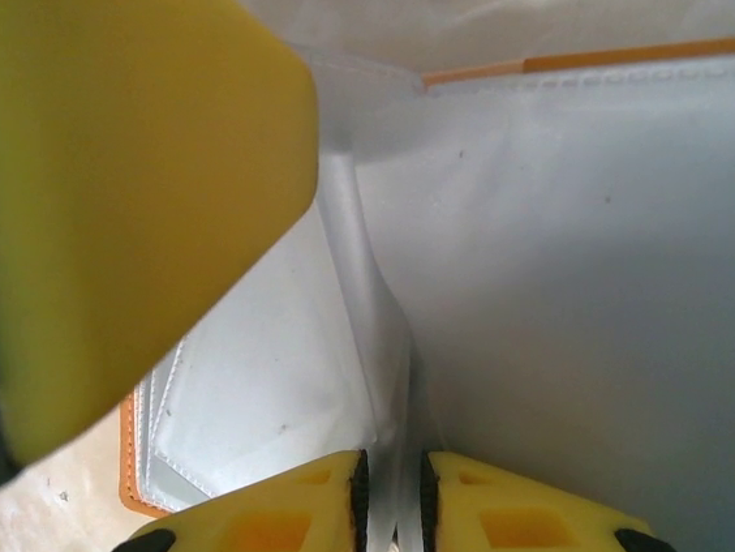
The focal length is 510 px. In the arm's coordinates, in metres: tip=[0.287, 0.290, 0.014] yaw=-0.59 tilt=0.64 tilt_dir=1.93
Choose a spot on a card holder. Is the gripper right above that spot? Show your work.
Card holder: at (604, 225)
Spot straight below the gripper: (399, 475)
Offset right in the image ≈ 0.033 m
Offset up in the image ≈ 0.045 m
Image right, in the arm's axes = (cos(yaw), sin(yaw)) = (cos(-0.59), sin(-0.59)) = (0.831, -0.556)
Image up, in the arm's axes = (-sin(yaw), cos(yaw)) = (0.556, 0.831)
Move = offset right * image right + offset up * image up = 0.033 * (0.831, -0.556) + 0.045 * (0.556, 0.831) = (0.052, 0.019) m
Target = tip + move = (0.287, 0.290) + (0.052, 0.019) = (0.339, 0.309) m
Length of the move = sqrt(0.052^2 + 0.019^2) = 0.055 m
Lined up (within 0.02 m)? 0.055 >= 0.02, so no
